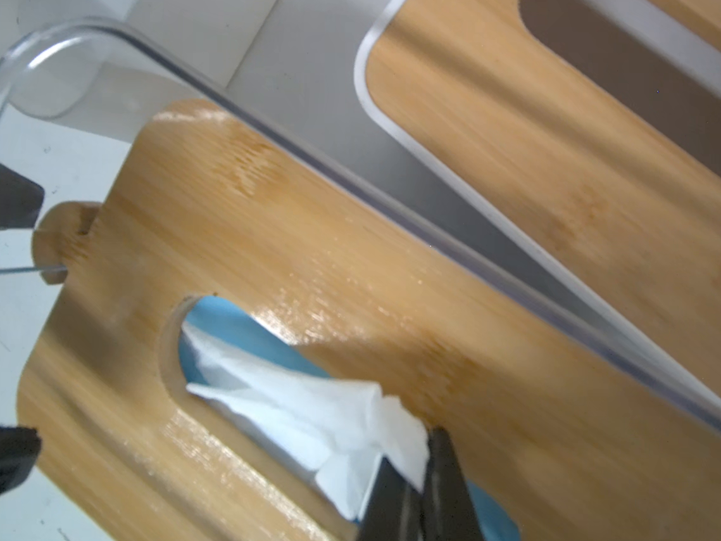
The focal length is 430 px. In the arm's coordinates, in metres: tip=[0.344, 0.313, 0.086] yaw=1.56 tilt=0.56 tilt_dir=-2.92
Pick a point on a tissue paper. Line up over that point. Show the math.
Tissue paper: at (325, 415)
Going straight down, the gripper lands at: (423, 409)
Offset right in the image: about -0.020 m
Offset up in the image: about 0.006 m
Image right, in the arm's axes = (cos(yaw), sin(yaw)) = (cos(1.56), sin(1.56)) = (0.011, 1.000)
Image up, in the arm's axes = (-sin(yaw), cos(yaw)) = (-1.000, 0.011)
Move = offset right * image right + offset up * image up = -0.020 * (0.011, 1.000) + 0.006 * (-1.000, 0.011) = (-0.006, -0.020) m
Goal = tip + move = (0.344, 0.313) + (-0.006, -0.020) = (0.338, 0.293) m
Distance to move = sqrt((-0.006)^2 + (-0.020)^2) = 0.021 m
Lined up to begin with (within 0.02 m)? 0.021 >= 0.02, so no
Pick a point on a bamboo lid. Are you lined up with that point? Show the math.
Bamboo lid: at (258, 199)
Going straight down, the gripper lands at: (423, 409)
Offset right in the image: about -0.041 m
Offset up in the image: about 0.054 m
Image right, in the arm's axes = (cos(yaw), sin(yaw)) = (cos(1.56), sin(1.56)) = (0.011, 1.000)
Image up, in the arm's axes = (-sin(yaw), cos(yaw)) = (-1.000, 0.011)
Move = offset right * image right + offset up * image up = -0.041 * (0.011, 1.000) + 0.054 * (-1.000, 0.011) = (-0.054, -0.040) m
Goal = tip + move = (0.344, 0.313) + (-0.054, -0.040) = (0.290, 0.273) m
Distance to move = sqrt((-0.054)^2 + (-0.040)^2) = 0.067 m
Lined up (within 0.02 m)? 0.067 >= 0.02, so no
